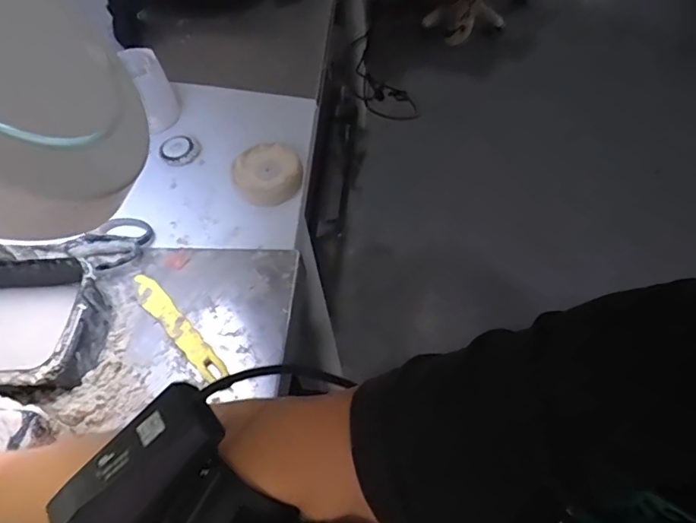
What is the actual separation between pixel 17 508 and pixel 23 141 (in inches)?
8.05

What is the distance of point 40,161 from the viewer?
0.958 ft

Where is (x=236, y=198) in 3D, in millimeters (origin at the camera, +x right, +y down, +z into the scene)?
(-136, -76, 632)

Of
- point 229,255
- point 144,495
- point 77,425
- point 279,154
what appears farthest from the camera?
point 279,154

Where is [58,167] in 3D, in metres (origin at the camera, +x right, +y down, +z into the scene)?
(-0.167, -0.054, 0.300)

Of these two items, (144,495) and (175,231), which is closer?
(144,495)

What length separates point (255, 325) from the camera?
52.2 cm

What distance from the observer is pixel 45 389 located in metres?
0.474

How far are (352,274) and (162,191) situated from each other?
2.975 feet

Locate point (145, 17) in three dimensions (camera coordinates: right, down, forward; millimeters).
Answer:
(-347, -419, 887)

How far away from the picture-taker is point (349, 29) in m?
1.355

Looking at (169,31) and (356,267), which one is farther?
(356,267)

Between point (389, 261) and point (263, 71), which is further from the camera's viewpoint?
point (389, 261)

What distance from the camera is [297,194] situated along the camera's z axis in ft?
2.078

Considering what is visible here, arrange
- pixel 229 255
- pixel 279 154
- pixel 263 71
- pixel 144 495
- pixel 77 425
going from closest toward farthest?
pixel 144 495 < pixel 77 425 < pixel 229 255 < pixel 279 154 < pixel 263 71

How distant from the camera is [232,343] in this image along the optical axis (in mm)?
510

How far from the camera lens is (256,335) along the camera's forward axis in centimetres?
51.6

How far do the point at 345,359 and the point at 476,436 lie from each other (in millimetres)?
1292

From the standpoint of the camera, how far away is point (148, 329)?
1.725 ft

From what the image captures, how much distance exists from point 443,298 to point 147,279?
113.7 centimetres

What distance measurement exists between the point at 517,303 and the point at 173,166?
122.4cm

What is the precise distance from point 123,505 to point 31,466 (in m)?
0.136

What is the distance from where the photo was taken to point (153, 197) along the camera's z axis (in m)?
0.646
